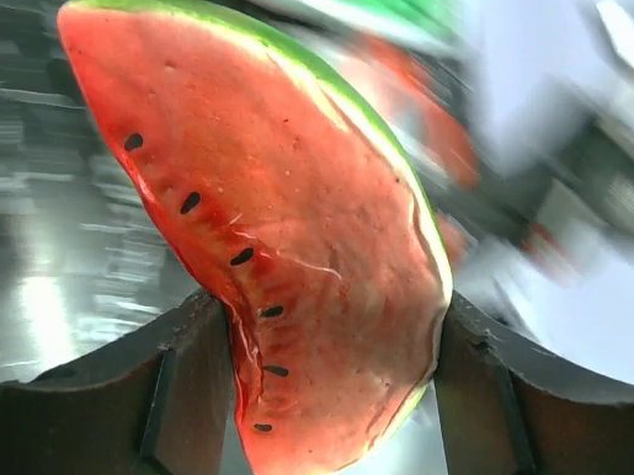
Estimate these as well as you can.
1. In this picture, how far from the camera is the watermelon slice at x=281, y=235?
10.8 centimeters.
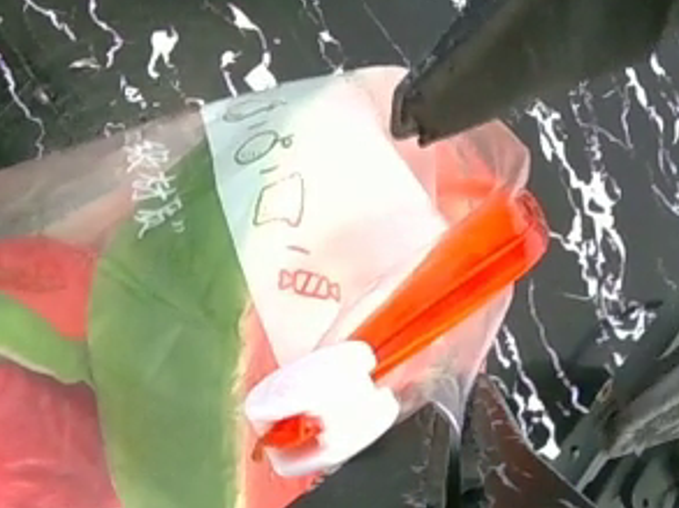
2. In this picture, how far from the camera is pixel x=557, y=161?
52.7 centimeters.
